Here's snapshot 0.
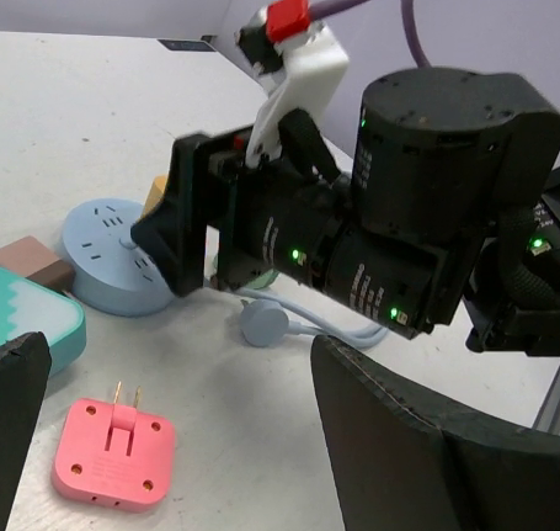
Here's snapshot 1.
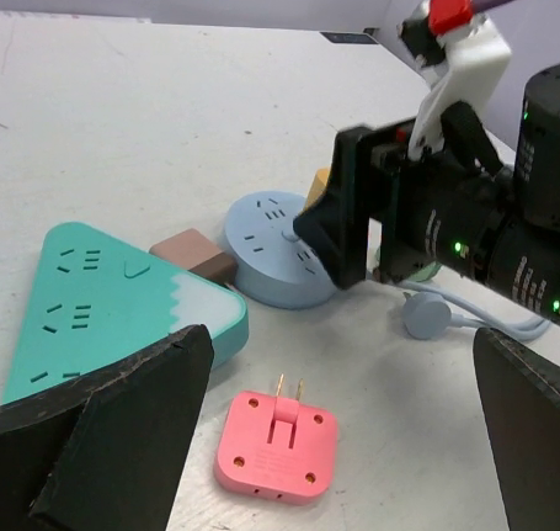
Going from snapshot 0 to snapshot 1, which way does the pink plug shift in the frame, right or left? right
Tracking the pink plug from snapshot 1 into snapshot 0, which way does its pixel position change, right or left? left
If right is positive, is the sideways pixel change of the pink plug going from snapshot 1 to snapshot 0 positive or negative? negative
